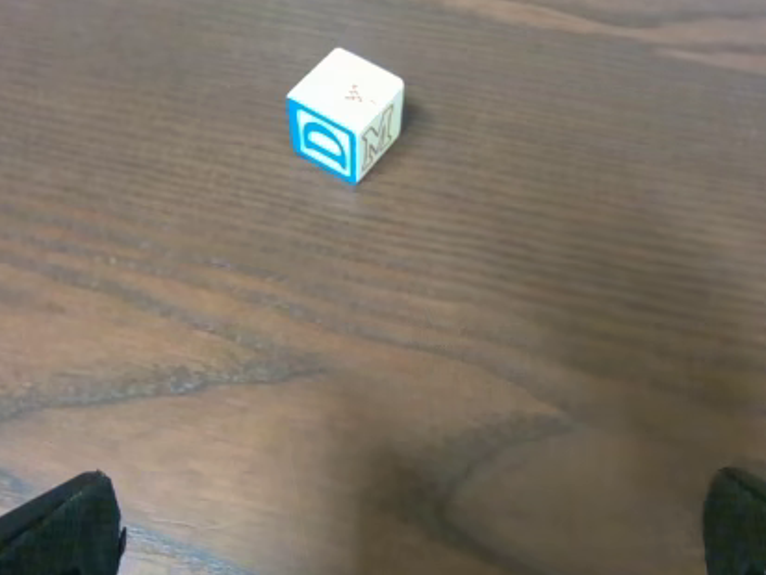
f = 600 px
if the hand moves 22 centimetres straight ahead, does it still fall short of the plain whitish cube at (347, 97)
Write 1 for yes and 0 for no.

0

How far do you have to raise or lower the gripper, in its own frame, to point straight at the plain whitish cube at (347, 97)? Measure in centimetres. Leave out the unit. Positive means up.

4.8

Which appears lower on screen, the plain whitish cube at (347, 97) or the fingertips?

the fingertips

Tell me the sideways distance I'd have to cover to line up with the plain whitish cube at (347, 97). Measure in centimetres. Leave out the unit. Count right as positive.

-2.0

